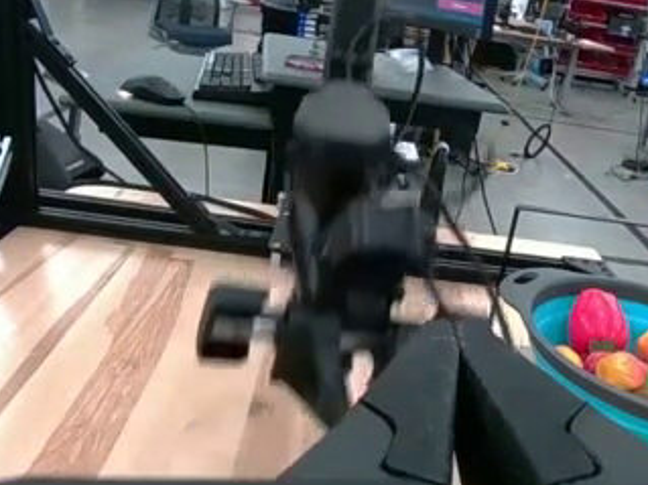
distance camera point (216, 220)
Give it in millimetres. No need to be exact. Just the number.
838
Identify the one closer to the camera: point (492, 412) or point (638, 195).
point (492, 412)
How far apart are point (551, 360) and point (492, 412) in real space, point to point (millimetres)? No need to be exact. Just the number.
385
